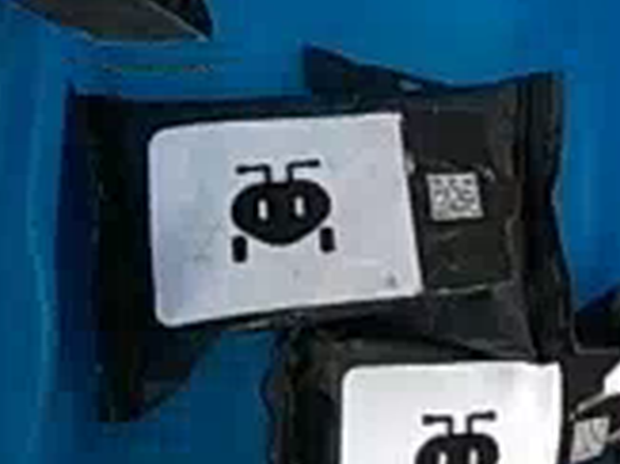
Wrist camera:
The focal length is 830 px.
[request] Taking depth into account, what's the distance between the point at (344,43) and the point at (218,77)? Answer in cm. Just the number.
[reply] 4.5
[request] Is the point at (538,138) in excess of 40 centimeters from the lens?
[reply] No
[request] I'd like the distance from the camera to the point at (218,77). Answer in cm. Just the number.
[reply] 26.7
